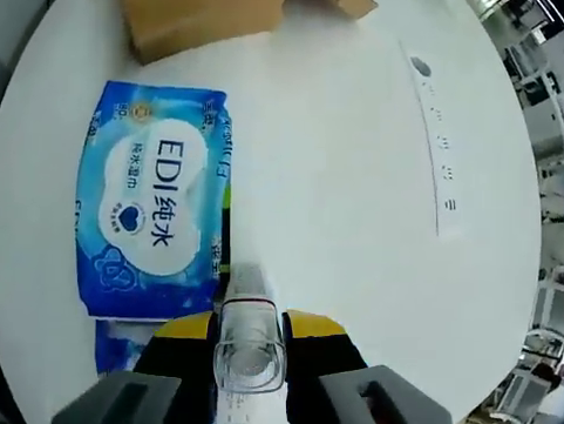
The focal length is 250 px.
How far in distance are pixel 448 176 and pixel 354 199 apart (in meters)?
0.165

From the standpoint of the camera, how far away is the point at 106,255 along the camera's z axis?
0.133m

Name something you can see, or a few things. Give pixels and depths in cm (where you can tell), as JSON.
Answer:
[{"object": "clear bottle", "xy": [249, 344]}, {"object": "wipes pack", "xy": [155, 215], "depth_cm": 14.8}]

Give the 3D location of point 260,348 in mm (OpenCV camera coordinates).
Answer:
(-7, 52, 85)

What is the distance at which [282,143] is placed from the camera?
218 millimetres

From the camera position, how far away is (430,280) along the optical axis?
0.834ft

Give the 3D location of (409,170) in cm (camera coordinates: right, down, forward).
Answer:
(14.9, -4.5, 25.6)

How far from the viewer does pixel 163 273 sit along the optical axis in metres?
0.148

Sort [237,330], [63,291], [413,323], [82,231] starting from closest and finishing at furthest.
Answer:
[237,330]
[82,231]
[63,291]
[413,323]

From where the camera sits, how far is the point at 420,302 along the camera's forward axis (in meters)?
0.248

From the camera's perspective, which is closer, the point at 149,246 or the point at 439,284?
the point at 149,246

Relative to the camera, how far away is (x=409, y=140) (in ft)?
0.855

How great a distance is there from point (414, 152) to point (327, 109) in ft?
0.395

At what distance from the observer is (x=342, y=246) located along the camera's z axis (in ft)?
0.738

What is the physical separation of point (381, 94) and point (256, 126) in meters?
0.164

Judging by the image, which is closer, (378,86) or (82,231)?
(82,231)

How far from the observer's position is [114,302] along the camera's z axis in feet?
0.435

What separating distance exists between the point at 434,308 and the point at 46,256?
43.6 centimetres
